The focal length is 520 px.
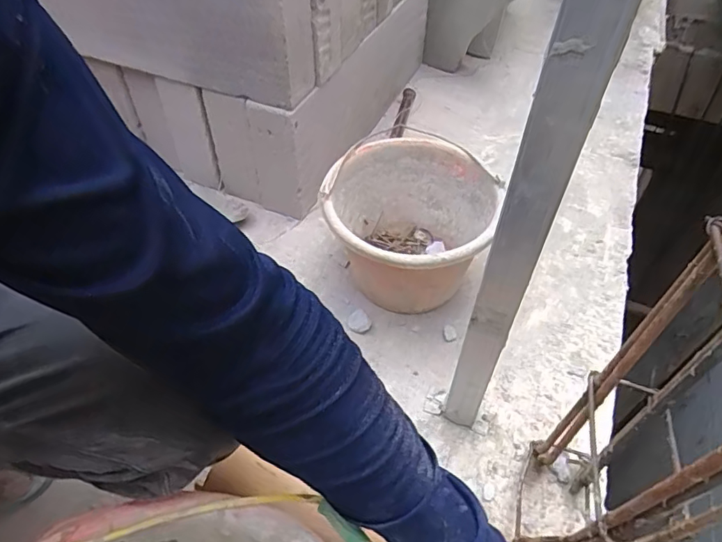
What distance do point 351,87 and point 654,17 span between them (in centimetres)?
101.0

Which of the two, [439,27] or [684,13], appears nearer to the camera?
[439,27]

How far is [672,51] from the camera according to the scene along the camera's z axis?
5.166 ft

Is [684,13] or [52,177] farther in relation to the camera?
[684,13]

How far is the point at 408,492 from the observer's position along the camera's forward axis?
32.3cm

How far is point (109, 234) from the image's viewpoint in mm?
232

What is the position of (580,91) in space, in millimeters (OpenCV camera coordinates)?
(123, -99, 279)

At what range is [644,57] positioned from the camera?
3.920 feet

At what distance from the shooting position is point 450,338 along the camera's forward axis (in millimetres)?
701

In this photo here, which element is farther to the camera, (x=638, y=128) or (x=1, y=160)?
(x=638, y=128)

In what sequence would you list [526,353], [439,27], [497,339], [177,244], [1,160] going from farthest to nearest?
[439,27], [526,353], [497,339], [177,244], [1,160]

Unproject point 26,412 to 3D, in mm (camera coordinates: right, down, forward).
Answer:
(-211, 90, 344)

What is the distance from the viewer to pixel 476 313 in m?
0.466

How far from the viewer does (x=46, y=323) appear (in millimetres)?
350

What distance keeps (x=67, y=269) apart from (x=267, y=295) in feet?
0.326

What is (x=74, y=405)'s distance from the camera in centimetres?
34.5

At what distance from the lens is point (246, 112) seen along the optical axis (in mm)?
747

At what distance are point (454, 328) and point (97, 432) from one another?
472mm

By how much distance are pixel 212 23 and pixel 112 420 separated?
530mm

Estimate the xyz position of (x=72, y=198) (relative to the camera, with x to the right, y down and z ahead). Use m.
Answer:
(-0.117, -0.030, 0.221)

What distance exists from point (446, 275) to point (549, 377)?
0.197m

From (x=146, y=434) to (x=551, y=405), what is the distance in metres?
0.485

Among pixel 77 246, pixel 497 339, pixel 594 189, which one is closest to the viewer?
pixel 77 246
